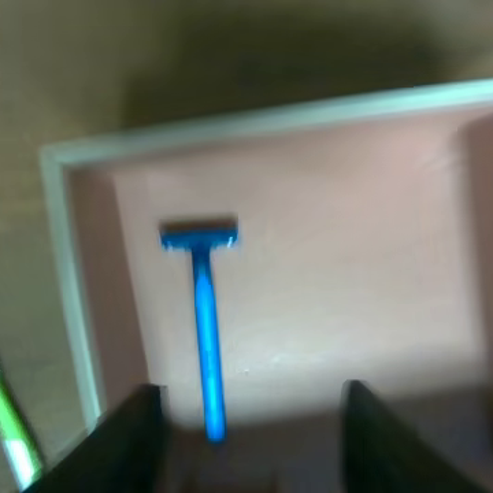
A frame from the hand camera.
the blue razor ahead of fingertips along the gripper's pointing direction (centimeters)	14.5
TCP lateral offset to the blue razor (centimeters)	left 2.3
